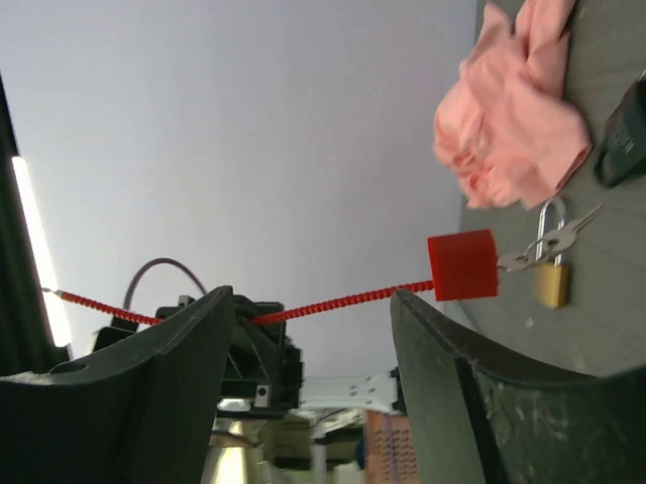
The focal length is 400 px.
How far must the end effector move forward until its tips are level with the brass padlock at [550, 284] (centimeters)? Just the number.
15.2

How far must the end effector move forward until its tips are level with the red padlock at [462, 257] (centimeters)? Just the number.
3.5

Please say if the red padlock at [462, 257] is on the left or right of the tool.
right

Please say if the brass padlock at [550, 284] is on the left or right of the tool.
right

